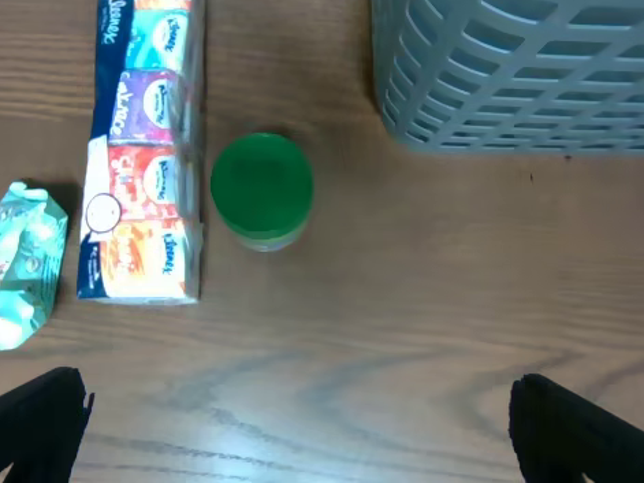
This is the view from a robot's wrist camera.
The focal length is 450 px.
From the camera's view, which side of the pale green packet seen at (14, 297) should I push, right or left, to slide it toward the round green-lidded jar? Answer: Left
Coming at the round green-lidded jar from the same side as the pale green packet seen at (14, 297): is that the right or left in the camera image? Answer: Left
